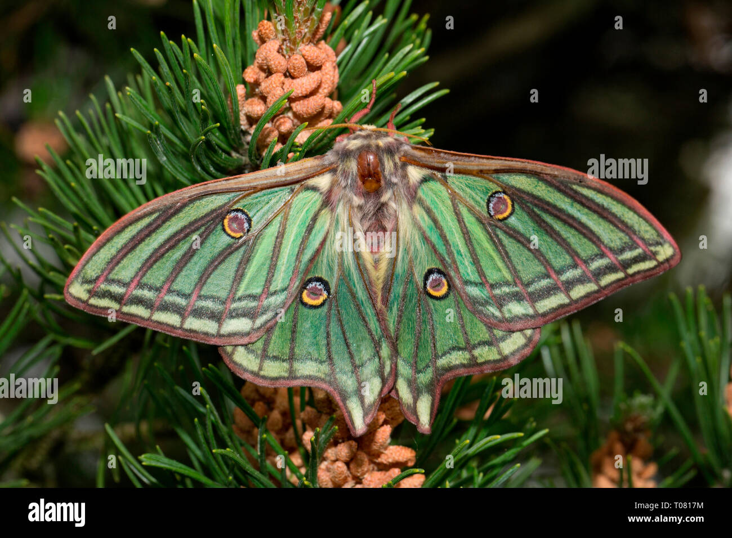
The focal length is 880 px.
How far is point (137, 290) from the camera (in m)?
0.117
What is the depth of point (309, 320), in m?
0.124
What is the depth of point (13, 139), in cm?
18.5
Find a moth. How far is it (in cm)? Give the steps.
Position in the image: (372, 269)
Edge pixels: (65, 291), (675, 246)
Size in the image = sqrt((675 - 65)^2 + (291 - 246)^2) = 612 px
Real size: about 8.5 cm
Depth = focal length * real size / size in the image = 880 * 8.5 / 612 = 12.2 cm
